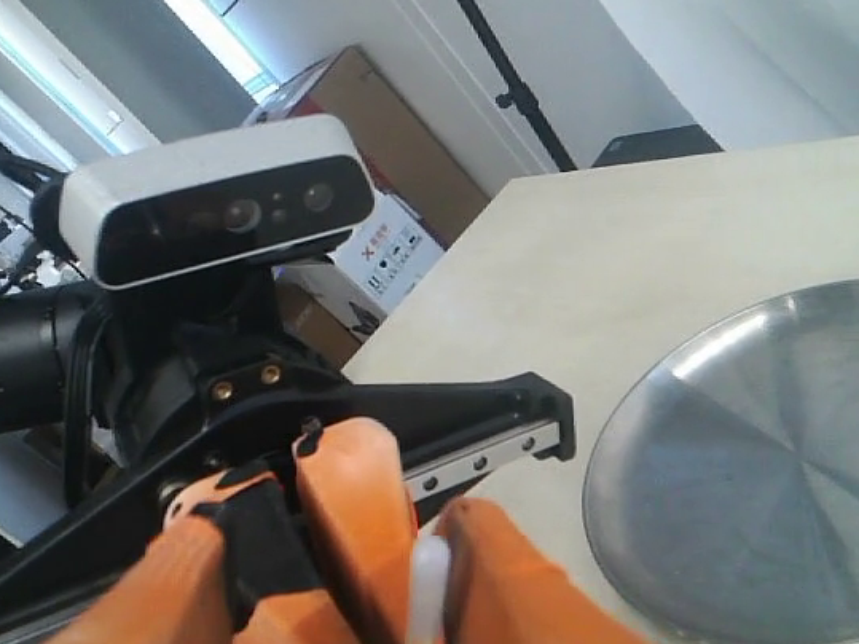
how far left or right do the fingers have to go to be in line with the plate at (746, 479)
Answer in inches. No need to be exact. 10 inches to the right
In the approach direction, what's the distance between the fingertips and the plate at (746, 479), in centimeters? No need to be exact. 32 centimeters
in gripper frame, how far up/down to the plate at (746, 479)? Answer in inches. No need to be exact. 7 inches down
